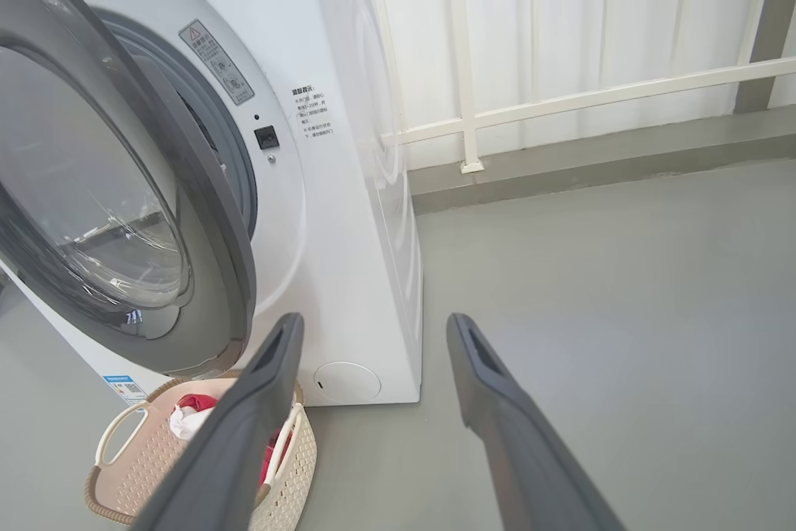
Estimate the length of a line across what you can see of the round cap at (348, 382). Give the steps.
Actual span: about 10.3 cm
Endpoints: (315, 384), (380, 381)
Span in the image = sqrt((380 - 315)^2 + (384 - 381)^2) = 65 px
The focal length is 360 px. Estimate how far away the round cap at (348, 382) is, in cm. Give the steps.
Depth = focal length * actual span / span in the image = 360 * 10.3 / 65 = 57.0 cm
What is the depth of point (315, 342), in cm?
51.3
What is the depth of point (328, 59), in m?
0.31
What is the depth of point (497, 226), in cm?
97.3
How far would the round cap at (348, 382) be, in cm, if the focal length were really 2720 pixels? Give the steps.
Depth = focal length * actual span / span in the image = 2720 * 10.3 / 65 = 431.0 cm
